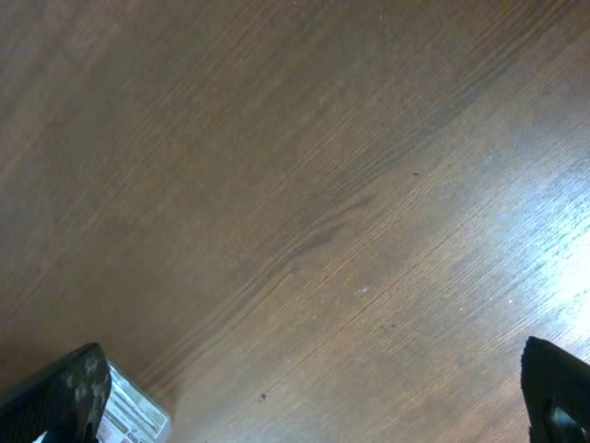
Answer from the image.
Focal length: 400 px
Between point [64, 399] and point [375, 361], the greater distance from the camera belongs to point [375, 361].
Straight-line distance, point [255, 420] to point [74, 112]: 36.0 centimeters.
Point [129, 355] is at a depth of 42.1 centimeters.
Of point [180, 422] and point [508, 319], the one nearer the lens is point [508, 319].
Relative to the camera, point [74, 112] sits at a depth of 38.8 centimeters.
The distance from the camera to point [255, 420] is 41.8 centimeters.
